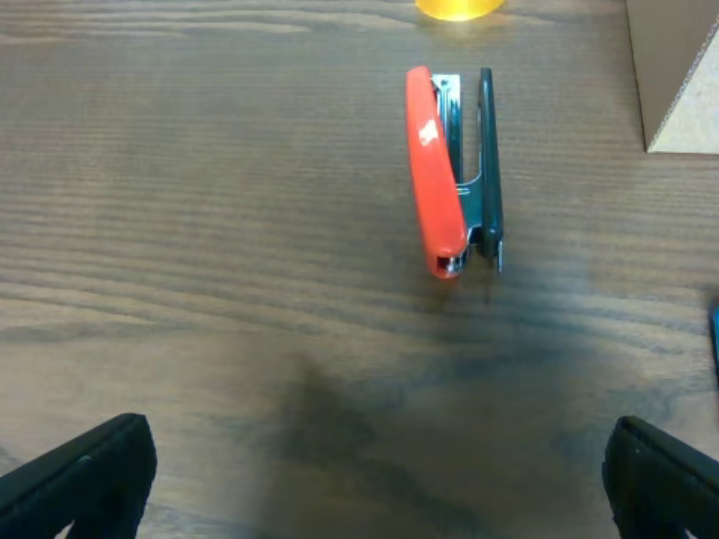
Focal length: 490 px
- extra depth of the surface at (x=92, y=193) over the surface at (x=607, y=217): 1.8 inches
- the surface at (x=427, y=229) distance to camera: 7.1 inches
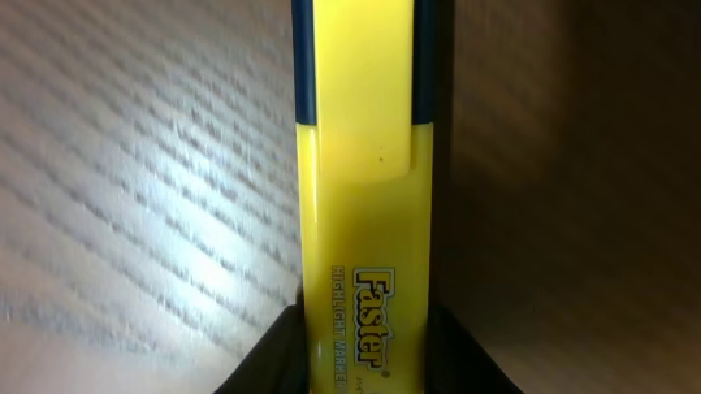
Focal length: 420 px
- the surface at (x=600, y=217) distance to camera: 3.4 inches
